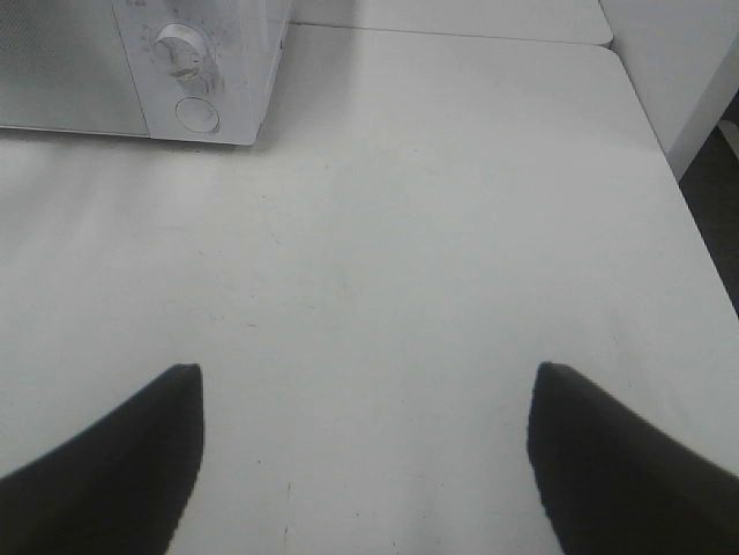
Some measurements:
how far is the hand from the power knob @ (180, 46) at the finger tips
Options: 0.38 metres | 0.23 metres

0.38 metres

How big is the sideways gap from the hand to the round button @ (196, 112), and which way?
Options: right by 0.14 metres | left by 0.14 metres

left by 0.14 metres

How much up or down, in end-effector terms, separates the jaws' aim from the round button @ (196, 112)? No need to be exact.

Up by 0.01 metres.

